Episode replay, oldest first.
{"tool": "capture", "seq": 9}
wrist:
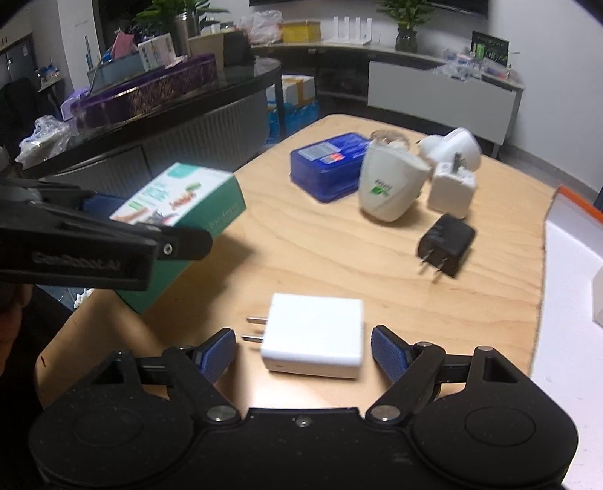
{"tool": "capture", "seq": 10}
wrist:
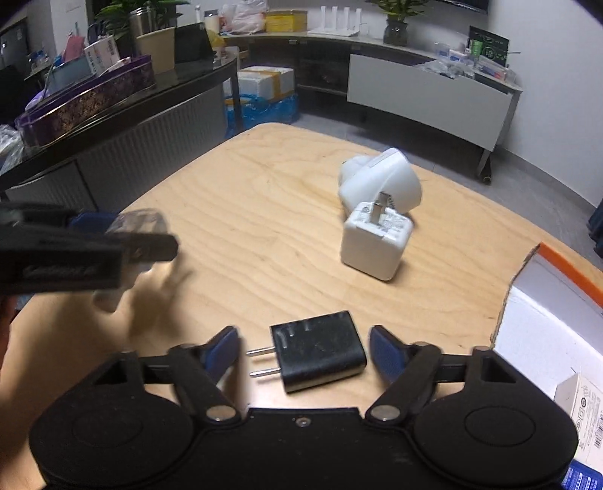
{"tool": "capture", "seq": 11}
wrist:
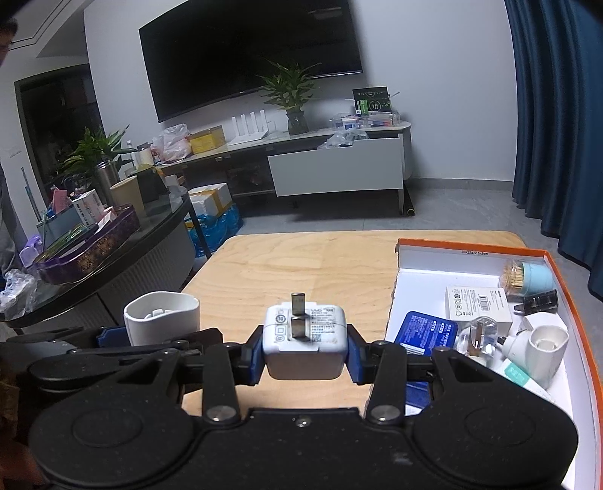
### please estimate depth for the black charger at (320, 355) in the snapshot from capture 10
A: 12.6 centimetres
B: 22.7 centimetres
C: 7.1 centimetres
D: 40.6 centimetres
A

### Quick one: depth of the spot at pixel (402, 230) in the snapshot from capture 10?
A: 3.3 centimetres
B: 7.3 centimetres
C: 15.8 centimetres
C

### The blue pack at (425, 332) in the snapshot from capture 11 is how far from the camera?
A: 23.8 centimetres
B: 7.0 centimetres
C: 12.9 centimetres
A

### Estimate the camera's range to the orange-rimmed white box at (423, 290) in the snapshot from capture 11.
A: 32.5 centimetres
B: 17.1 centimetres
A

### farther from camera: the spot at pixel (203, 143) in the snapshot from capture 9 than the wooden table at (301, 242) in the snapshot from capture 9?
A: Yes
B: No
A

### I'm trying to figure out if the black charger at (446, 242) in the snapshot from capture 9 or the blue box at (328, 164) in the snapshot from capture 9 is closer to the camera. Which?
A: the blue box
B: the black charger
B

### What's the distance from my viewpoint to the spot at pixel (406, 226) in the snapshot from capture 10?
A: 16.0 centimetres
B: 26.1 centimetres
A

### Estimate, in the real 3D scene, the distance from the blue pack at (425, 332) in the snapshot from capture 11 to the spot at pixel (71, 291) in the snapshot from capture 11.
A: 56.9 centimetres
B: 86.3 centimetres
A

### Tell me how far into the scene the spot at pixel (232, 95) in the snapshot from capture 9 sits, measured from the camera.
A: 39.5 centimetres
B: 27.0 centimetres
A

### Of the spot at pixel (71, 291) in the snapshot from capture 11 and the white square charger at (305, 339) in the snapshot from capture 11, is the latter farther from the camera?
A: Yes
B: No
B

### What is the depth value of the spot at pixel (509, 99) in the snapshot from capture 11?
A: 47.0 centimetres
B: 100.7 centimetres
B

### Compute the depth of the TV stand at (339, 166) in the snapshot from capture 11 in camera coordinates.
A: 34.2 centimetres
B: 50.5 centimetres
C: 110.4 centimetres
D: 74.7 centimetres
C

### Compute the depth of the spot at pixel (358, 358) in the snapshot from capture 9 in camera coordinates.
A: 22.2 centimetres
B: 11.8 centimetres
B

